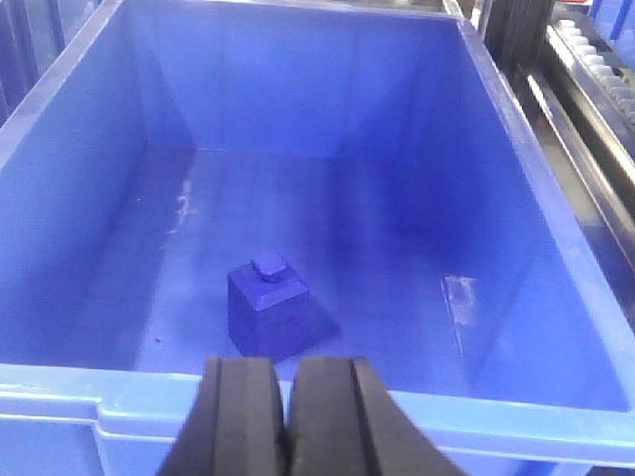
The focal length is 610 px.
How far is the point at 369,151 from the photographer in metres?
0.702

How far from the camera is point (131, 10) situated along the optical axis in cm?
60.0

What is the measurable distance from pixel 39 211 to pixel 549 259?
0.323 m

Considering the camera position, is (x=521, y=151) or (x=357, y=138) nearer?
(x=521, y=151)

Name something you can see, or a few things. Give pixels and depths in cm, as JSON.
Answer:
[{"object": "bin", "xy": [27, 204], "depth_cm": 39.1}]

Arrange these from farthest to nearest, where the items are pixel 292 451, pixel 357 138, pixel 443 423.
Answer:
pixel 357 138 > pixel 443 423 > pixel 292 451

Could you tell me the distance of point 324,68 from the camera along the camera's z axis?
0.646 meters

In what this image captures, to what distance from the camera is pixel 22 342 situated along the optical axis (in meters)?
0.393

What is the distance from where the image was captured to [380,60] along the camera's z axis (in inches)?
25.28

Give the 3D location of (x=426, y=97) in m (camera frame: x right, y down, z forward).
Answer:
(0.116, -0.150, 0.663)

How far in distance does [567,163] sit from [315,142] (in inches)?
11.18

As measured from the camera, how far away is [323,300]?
521 mm

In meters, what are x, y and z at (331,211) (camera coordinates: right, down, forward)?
(0.014, -0.026, 0.624)

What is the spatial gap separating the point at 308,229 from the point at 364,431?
512 millimetres

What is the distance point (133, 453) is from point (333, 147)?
0.481m

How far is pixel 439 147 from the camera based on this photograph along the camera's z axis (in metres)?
0.621

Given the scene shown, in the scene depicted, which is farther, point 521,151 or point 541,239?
point 521,151

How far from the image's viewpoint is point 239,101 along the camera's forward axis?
26.17 inches
